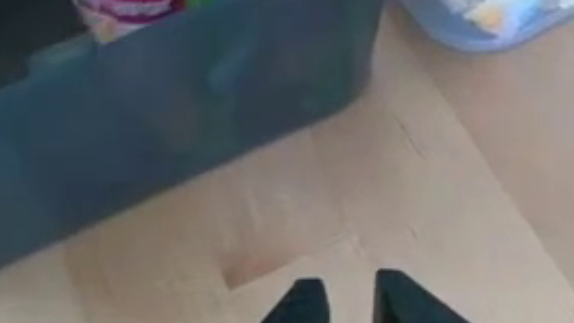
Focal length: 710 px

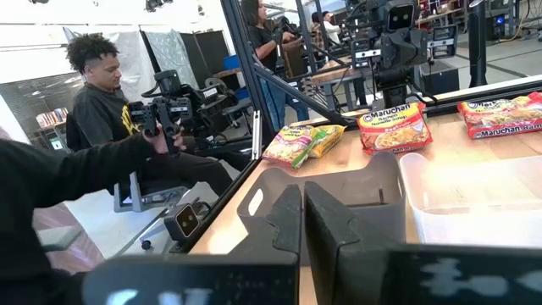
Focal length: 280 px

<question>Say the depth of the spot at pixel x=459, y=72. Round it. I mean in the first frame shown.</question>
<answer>approx. 0.25 m</answer>
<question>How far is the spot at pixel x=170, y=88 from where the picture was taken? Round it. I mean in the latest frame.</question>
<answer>approx. 0.63 m</answer>
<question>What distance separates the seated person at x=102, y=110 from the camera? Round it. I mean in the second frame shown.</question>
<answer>approx. 1.19 m</answer>
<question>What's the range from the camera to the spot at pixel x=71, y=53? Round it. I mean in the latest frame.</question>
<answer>approx. 1.20 m</answer>
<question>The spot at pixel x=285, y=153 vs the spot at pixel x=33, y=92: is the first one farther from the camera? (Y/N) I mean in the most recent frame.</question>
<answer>N</answer>
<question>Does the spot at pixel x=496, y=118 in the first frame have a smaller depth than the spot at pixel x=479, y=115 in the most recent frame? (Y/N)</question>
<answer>Y</answer>
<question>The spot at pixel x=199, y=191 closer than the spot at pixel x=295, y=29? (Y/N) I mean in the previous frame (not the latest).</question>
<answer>N</answer>
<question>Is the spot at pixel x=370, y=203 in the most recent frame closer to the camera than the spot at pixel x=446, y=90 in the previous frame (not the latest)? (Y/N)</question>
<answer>N</answer>
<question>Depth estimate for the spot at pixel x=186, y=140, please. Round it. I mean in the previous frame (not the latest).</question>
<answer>approx. 0.21 m</answer>
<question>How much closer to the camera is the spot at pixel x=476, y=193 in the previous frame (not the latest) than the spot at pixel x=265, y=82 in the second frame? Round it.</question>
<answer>0.61 m</answer>
